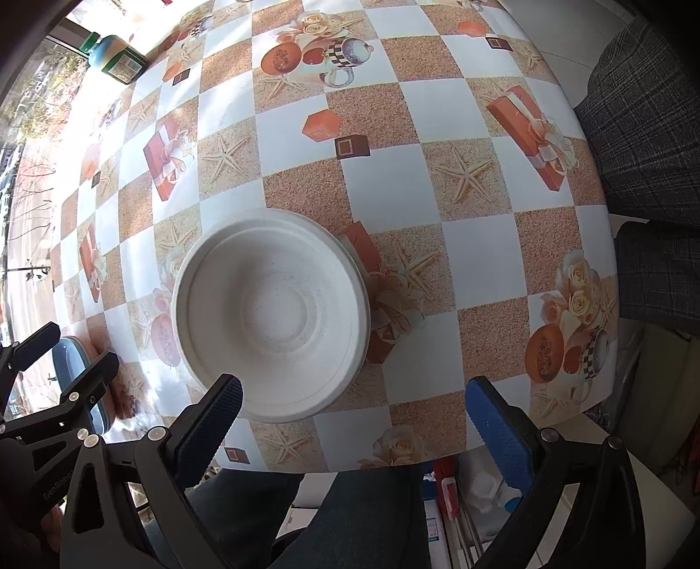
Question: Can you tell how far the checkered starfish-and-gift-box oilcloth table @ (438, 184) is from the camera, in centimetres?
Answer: 17.1 centimetres

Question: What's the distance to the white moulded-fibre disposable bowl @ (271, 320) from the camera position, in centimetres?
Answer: 18.7 centimetres

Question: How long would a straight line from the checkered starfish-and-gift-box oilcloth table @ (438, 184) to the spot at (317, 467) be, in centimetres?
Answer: 25.2 centimetres

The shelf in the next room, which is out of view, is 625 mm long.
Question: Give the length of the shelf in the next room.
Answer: 625 mm

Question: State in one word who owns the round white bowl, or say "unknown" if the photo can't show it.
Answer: Unknown

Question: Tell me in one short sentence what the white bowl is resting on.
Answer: The white bowl is on a table with a checkered covering.

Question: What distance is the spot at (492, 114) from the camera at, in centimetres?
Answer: 15.6 centimetres

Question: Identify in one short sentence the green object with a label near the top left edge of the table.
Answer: It is a bottle.

